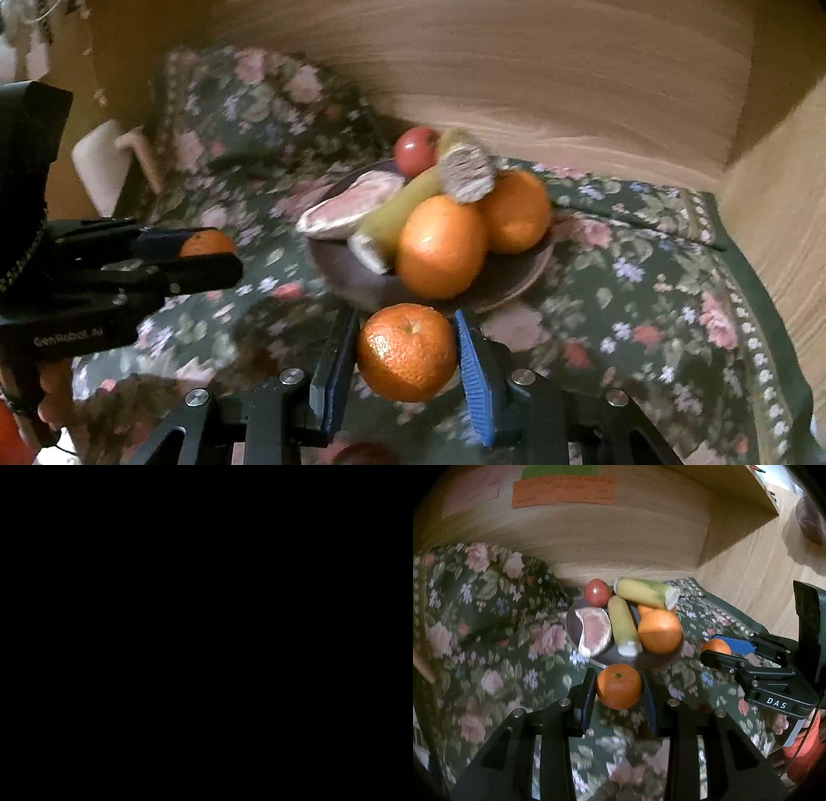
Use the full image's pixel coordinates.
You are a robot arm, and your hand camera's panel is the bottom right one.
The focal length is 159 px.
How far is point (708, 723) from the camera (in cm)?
6.4
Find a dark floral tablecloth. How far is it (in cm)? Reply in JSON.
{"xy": [491, 625], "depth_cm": 18.3}
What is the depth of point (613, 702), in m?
0.097
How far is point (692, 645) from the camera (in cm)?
26.5
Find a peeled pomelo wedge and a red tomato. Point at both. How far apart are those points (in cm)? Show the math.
Peeled pomelo wedge: pixel (595, 633), depth ≈ 20.8 cm
Red tomato: pixel (596, 592), depth ≈ 25.8 cm
Difference in the image plane ≈ 6.8 cm
Depth difference = 25.8 − 20.8 = 5.0 cm
Distance = √(difference in the image plane² + depth difference²) = √(6.8² + 5.0²) = 8.4 cm
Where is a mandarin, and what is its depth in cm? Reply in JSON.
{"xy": [619, 686], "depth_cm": 9.7}
